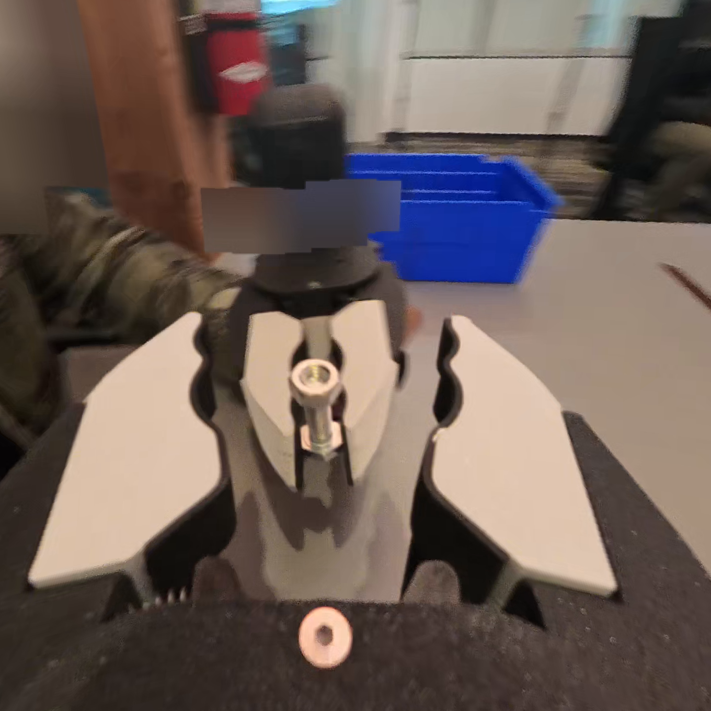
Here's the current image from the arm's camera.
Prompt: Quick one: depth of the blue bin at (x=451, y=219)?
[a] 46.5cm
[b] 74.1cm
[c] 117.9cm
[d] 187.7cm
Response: a

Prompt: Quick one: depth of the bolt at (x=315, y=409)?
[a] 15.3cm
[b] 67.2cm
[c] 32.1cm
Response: a

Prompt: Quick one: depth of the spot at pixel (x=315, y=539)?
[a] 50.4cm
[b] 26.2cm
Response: b

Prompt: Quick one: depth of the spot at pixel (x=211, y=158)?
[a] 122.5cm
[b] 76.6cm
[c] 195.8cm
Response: b

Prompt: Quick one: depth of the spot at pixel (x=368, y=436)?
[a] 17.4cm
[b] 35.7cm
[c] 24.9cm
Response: a

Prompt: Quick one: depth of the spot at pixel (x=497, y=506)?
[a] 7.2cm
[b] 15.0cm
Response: a

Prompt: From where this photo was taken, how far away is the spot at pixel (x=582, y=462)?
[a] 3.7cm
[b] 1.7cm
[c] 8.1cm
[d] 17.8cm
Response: c

